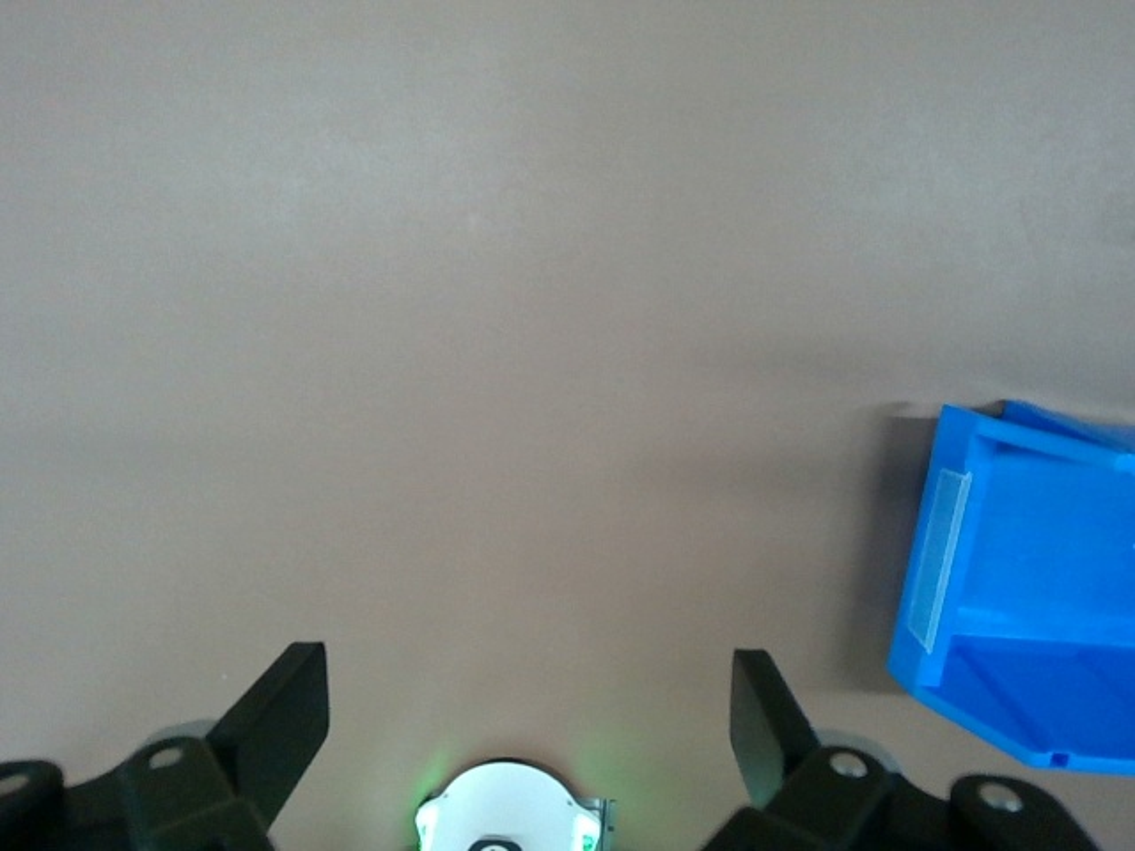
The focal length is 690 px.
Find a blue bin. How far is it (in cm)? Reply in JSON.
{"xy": [1015, 633], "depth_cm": 60.1}
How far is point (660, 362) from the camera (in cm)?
56.6
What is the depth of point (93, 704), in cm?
69.4
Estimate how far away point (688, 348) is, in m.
0.561
